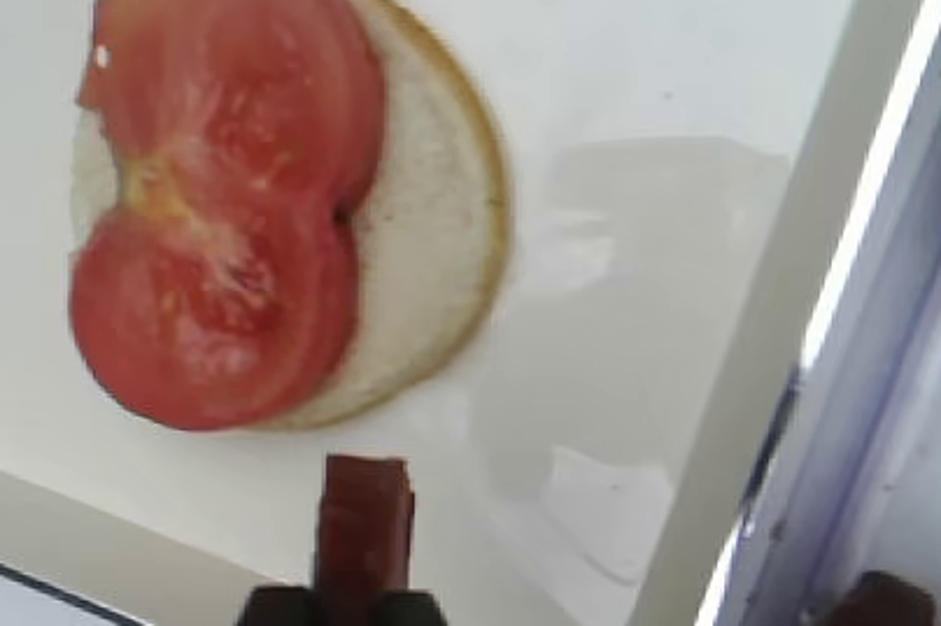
The span of the tomato slice at (208, 322) from edge to edge is 0.039m.
The longest side of the tomato slice at (208, 322) is approximately 0.056m.
The tomato slice at (208, 322) appears at a camera distance of 0.213m.
